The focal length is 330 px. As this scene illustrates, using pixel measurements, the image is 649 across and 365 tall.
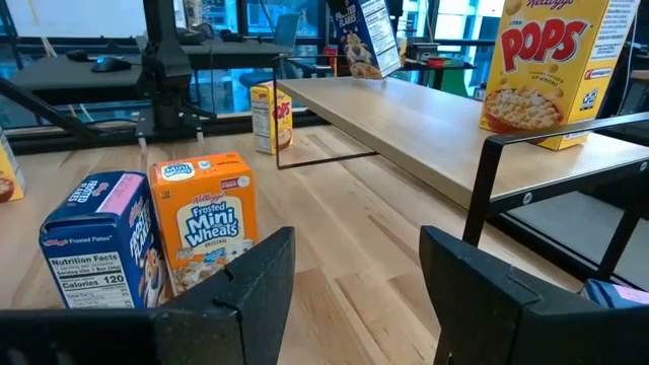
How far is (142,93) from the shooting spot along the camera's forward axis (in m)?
0.63

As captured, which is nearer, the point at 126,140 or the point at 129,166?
the point at 129,166

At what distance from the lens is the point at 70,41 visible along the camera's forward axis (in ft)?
8.40

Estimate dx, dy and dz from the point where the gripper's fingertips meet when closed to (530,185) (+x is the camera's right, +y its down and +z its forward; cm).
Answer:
(10.9, -1.8, 8.6)

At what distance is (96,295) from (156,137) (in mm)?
505

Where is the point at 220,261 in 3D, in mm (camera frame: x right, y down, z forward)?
(-96, 67, 285)

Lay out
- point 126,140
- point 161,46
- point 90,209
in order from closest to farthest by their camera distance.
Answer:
point 90,209
point 161,46
point 126,140

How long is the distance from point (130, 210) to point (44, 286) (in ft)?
0.60

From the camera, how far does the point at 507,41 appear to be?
0.859 ft

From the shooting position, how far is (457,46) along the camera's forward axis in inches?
147.85

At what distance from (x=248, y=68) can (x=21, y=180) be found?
0.77 metres

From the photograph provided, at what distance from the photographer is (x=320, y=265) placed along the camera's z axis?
347 millimetres

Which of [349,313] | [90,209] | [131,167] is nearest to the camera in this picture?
[90,209]

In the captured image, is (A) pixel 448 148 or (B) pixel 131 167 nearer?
(A) pixel 448 148

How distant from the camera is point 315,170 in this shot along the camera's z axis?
1.860 ft

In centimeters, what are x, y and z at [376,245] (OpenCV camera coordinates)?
(5.3, 7.2, 38.2)

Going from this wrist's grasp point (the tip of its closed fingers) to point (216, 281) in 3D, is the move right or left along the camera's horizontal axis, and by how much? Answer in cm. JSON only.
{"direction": "left", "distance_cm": 3.4}

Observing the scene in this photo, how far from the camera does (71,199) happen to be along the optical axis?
203mm

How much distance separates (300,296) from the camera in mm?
307

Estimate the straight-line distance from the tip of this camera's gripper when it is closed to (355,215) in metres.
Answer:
0.33

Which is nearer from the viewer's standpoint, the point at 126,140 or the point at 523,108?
the point at 523,108

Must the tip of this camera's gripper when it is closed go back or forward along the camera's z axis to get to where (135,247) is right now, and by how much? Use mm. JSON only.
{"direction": "forward", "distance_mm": 109}

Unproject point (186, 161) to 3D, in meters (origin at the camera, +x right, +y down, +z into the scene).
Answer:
(-0.115, -0.018, 0.260)

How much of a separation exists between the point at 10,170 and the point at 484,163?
561mm

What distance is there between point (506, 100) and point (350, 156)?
0.37 metres

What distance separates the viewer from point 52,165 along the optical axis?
54.1cm

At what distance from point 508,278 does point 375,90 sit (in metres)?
0.40
